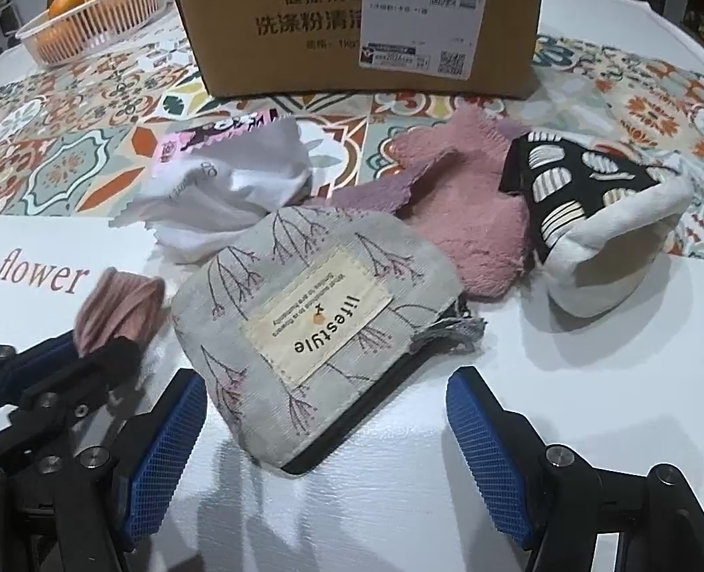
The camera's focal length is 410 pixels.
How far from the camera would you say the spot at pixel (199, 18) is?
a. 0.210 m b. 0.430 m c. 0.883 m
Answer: a
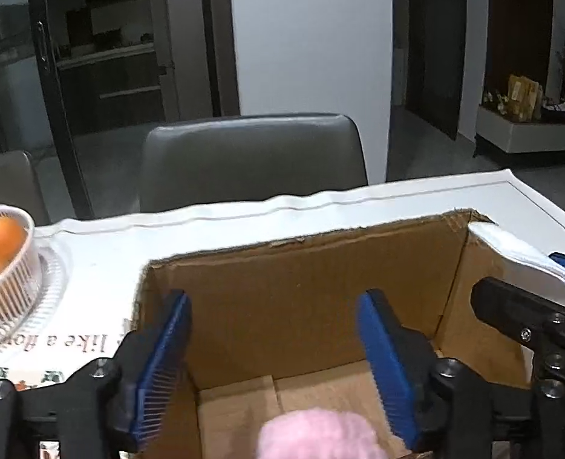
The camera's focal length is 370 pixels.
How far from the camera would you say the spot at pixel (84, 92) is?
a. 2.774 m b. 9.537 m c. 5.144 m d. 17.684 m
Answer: a
